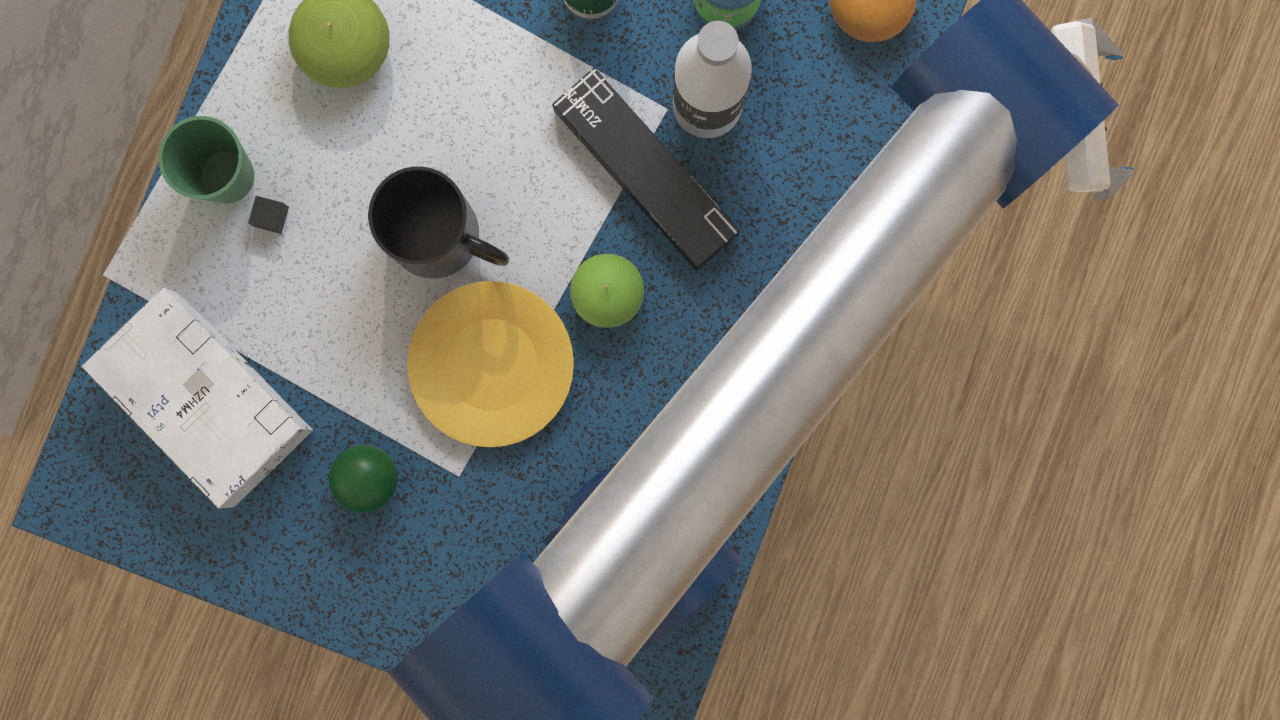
**Does the ball measure less than 0.1 m from side to side? (yes/no)**
Yes

**Estimate the true distance between the block @ (x=268, y=214) and the box @ (x=645, y=169). In metres, please. Reply in plain English.**
Just about 0.32 m.

**Judging by the image, how wide do you think the box @ (x=645, y=169) is? In metres, please. Reply in plain English.**
Something like 0.05 m.

**Tell me if the plate is wider than 0.058 m. (yes/no)**
Yes

